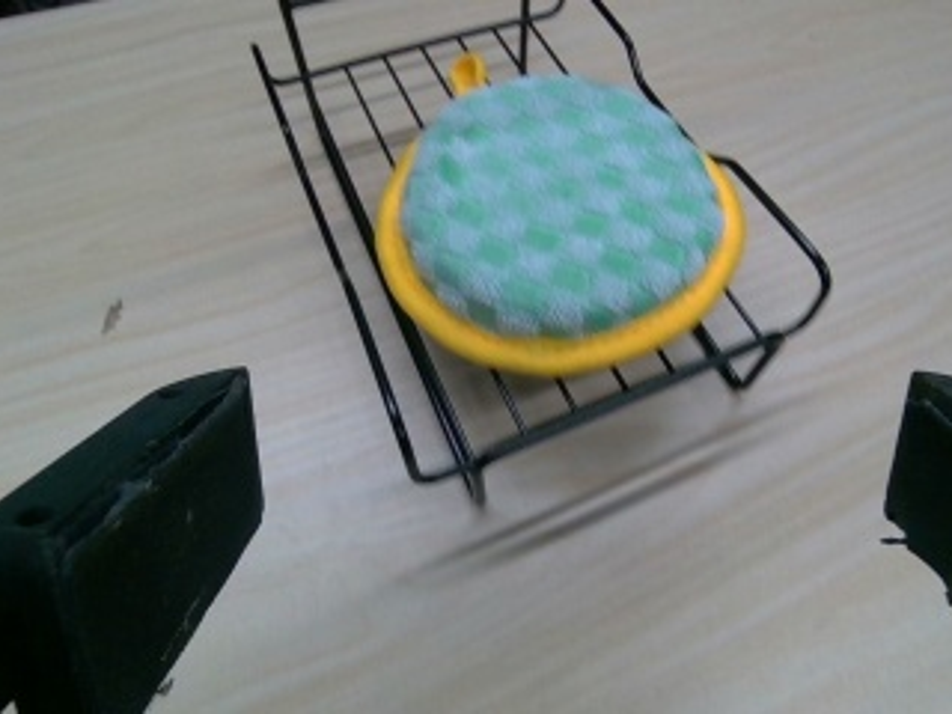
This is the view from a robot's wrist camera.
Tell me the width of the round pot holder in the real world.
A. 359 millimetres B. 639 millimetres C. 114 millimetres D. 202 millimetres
C. 114 millimetres
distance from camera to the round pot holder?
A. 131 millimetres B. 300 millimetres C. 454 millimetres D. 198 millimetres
D. 198 millimetres
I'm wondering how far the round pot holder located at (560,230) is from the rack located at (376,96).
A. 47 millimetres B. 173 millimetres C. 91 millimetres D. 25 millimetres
B. 173 millimetres
